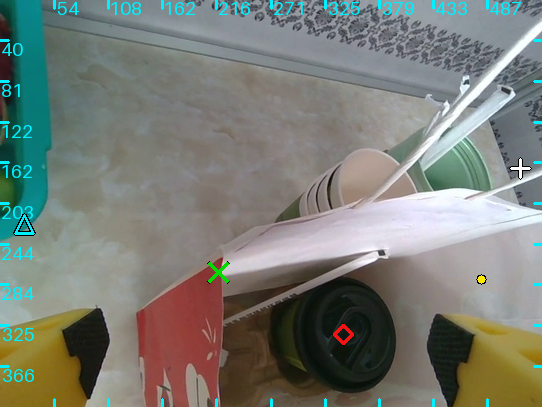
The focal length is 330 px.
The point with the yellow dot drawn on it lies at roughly 23.1 cm from the camera.
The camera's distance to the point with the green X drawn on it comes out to 10.0 cm.
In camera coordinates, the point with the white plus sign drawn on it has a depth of 71.4 cm.
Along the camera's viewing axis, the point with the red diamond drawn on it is 25.6 cm out.
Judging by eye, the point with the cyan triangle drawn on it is 21.1 cm from the camera.
